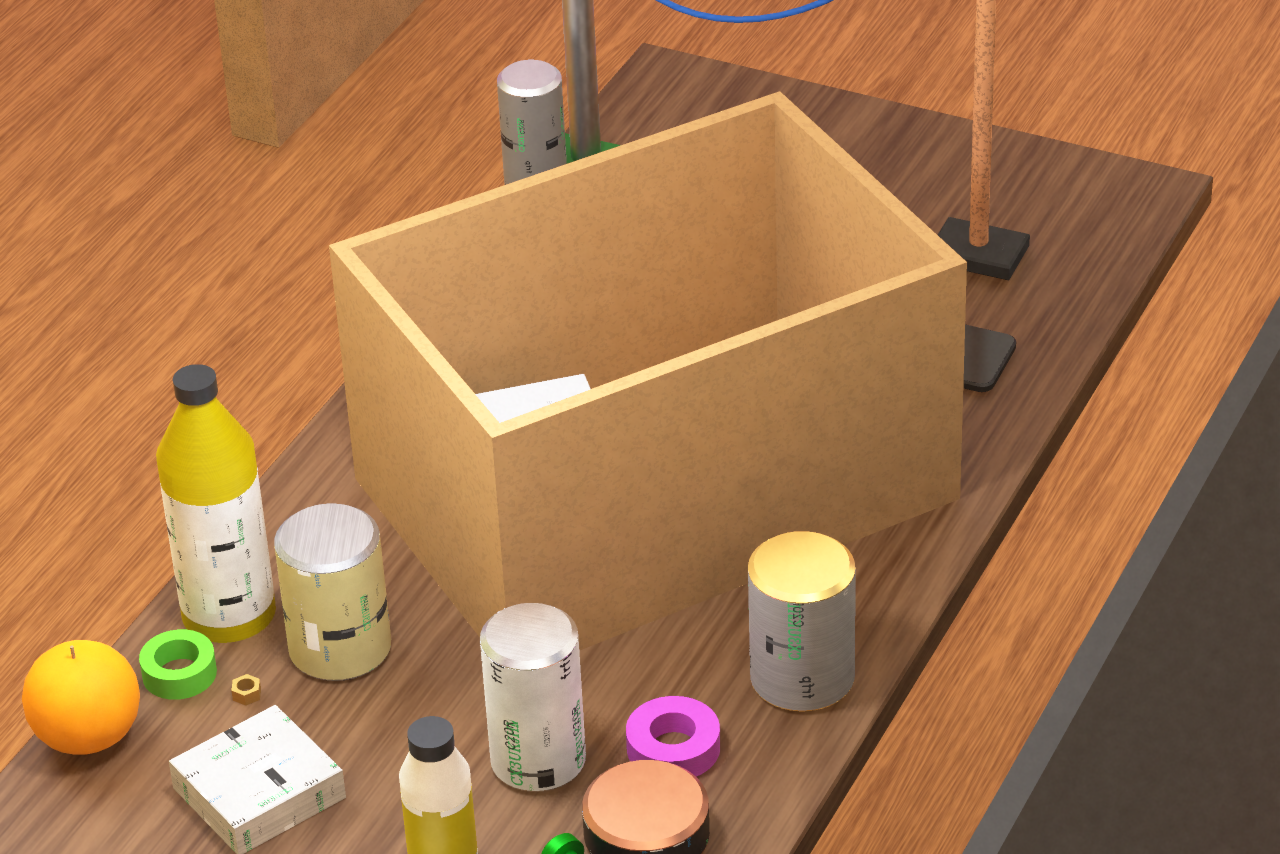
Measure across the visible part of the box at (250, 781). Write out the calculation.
Physical size ≈ 9.3 cm
Edge pixels: (197, 811), (317, 746)
Size in pixels = √((317 − 197)² + (811 − 746)²) = 136 px
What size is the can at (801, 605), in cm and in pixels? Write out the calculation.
Physical size ≈ 12.7 cm
Edge pixels: (801, 531), (801, 711)
Size in pixels = 711 − 531 = 180 px
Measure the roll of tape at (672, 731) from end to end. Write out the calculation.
Physical size ≈ 6.6 cm
Edge pixels: (627, 722), (719, 742)
Size in pixels = √((719 − 627)² + (742 − 722)²) = 94 px
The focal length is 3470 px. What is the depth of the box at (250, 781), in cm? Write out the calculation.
Depth = focal length × physical size ÷ size in pixels = 3470 × 9.3 ÷ 136 = 237.3 cm
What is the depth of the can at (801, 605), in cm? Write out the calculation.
Depth = focal length × physical size ÷ size in pixels = 3470 × 12.7 ÷ 180 = 244.8 cm
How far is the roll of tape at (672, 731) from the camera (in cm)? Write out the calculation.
Depth = focal length × physical size ÷ size in pixels = 3470 × 6.6 ÷ 94 = 243.6 cm
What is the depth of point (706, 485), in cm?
246.4
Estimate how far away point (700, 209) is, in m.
2.661
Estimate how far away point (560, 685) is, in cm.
232.4
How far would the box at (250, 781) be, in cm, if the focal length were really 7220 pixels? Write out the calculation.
Depth = focal length × physical size ÷ size in pixels = 7220 × 9.3 ÷ 136 = 493.7 cm
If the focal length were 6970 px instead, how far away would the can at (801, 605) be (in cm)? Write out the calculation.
Depth = focal length × physical size ÷ size in pixels = 6970 × 12.7 ÷ 180 = 491.8 cm
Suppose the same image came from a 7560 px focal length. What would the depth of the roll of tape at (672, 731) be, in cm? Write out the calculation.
Depth = focal length × physical size ÷ size in pixels = 7560 × 6.6 ÷ 94 = 530.8 cm
